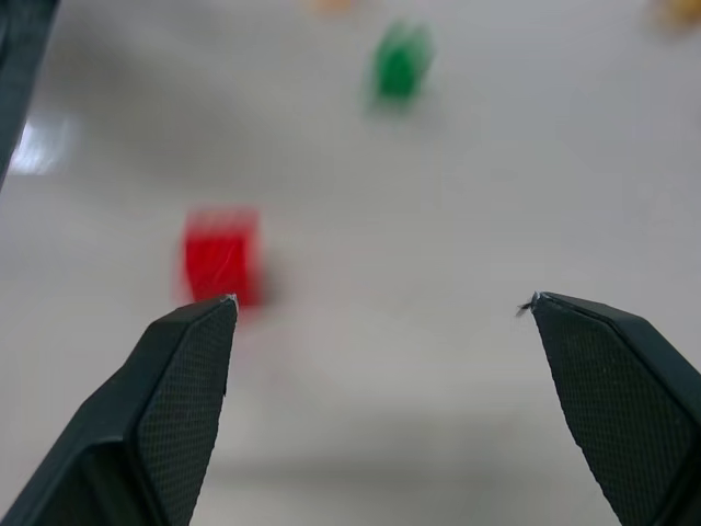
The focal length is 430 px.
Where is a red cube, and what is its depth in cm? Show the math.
Location: (220, 236)
Opposite edges: (184, 258), (257, 258)
Apparent size = 257 − 184 = 73 px
Real size ≈ 2.9 cm
Distance from the camera = focal length × real size ÷ apparent size = 430 × 2.9 ÷ 73 = 17.1 cm
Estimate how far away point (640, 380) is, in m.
0.066
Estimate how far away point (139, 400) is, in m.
0.059
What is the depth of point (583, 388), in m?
0.080
